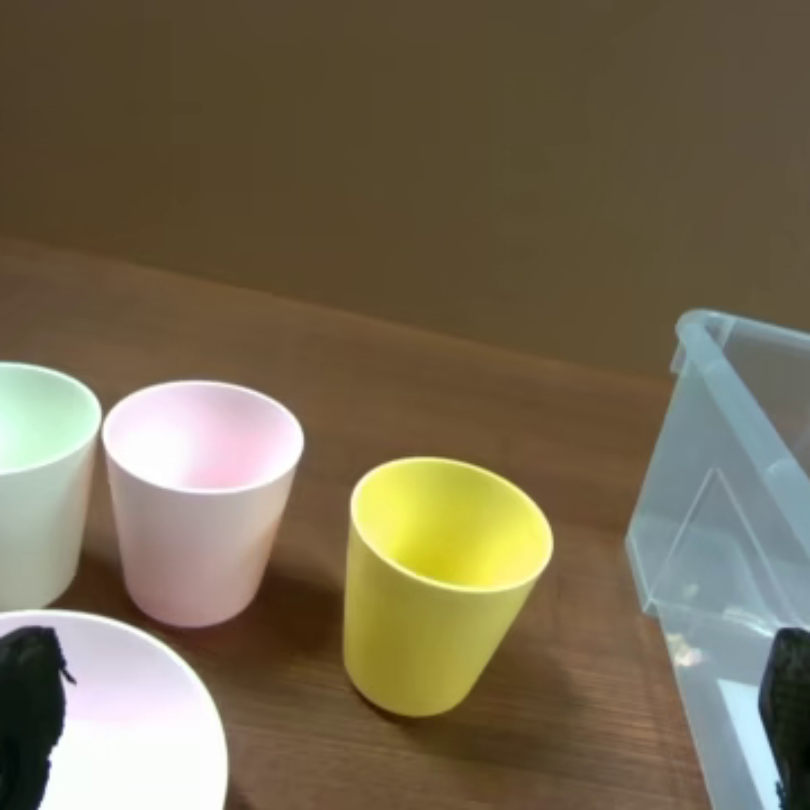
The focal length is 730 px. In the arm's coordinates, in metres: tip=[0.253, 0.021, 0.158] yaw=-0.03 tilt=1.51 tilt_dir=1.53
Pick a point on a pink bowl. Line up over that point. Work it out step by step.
Pink bowl: at (124, 698)
Going straight down, the gripper lands: below the picture
Gap right in the picture: about -0.067 m
Gap up in the picture: about 0.094 m
Picture right, in the arm's axes = (cos(yaw), sin(yaw)) = (cos(-0.03), sin(-0.03)) = (1.000, -0.030)
Picture up, in the arm's axes = (-sin(yaw), cos(yaw)) = (0.030, 1.000)
Move = gap right * picture right + gap up * picture up = -0.067 * (1.000, -0.030) + 0.094 * (0.030, 1.000) = (-0.064, 0.096) m
Target = tip + move = (0.253, 0.021) + (-0.064, 0.096) = (0.189, 0.117) m
Distance to move = sqrt((-0.064)^2 + 0.096^2) = 0.115 m
Already lined up (within 0.02 m)? 0.115 >= 0.02, so no
